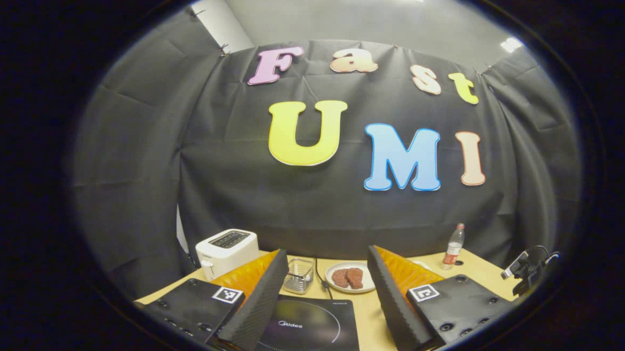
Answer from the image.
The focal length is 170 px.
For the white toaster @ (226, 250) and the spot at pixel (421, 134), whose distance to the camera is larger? The spot at pixel (421, 134) is farther.
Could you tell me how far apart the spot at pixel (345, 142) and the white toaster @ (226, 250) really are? That's roughly 61.2 cm.
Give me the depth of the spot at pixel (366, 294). Maybe 38.0 cm.
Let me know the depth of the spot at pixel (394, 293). I'd estimate 6.5 cm.
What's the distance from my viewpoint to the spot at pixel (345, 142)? The depth is 67.9 cm.
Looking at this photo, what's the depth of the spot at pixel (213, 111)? I'd estimate 76.5 cm.
